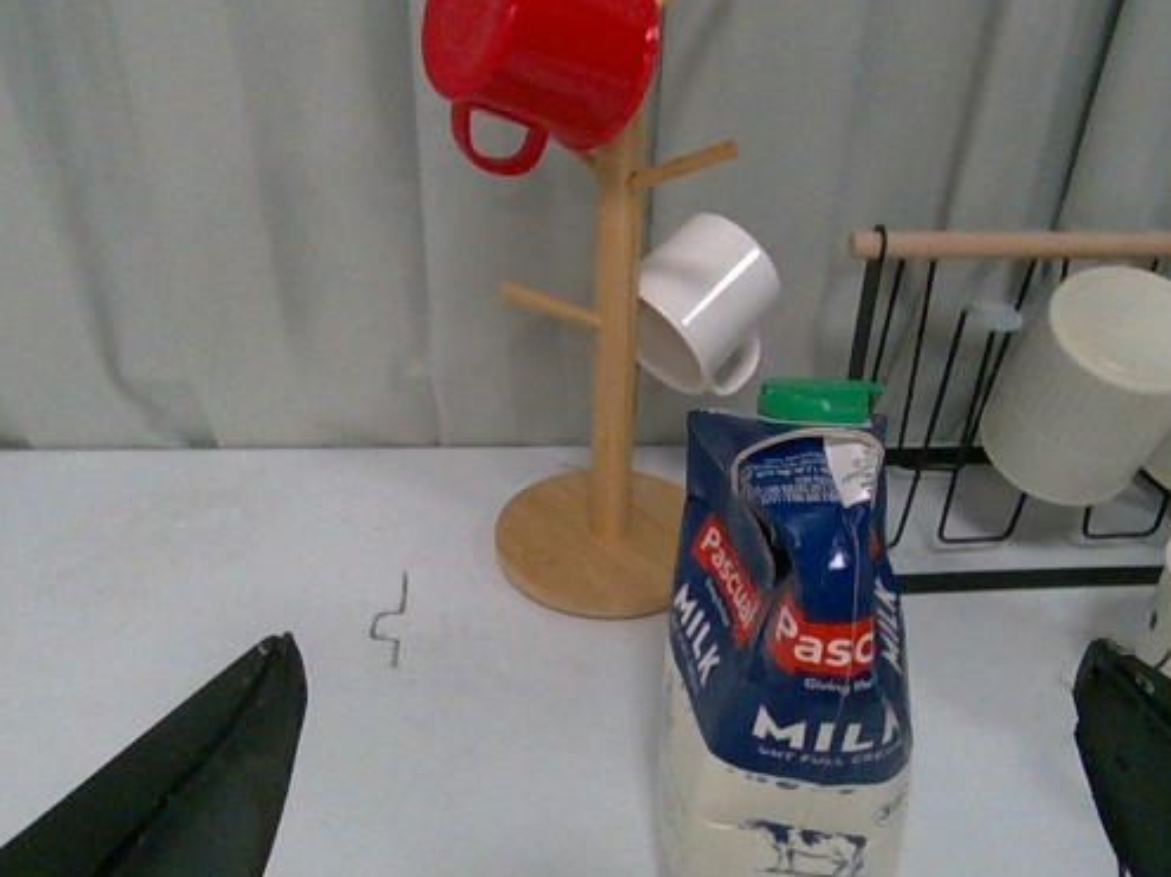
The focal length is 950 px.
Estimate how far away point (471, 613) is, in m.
0.483
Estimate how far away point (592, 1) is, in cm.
34.5
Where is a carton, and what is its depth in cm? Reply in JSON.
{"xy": [784, 722], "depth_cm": 24.5}
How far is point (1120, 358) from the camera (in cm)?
40.8
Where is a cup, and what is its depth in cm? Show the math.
Location: (535, 36)
Edges: (423, 22), (642, 97)
Size in pixels = √((642 - 423)² + (97 - 22)²) = 231 px
Physical size ≈ 8.9 cm
Depth = focal length · physical size / size in pixels = 950 · 8.9 / 231 = 36.6 cm
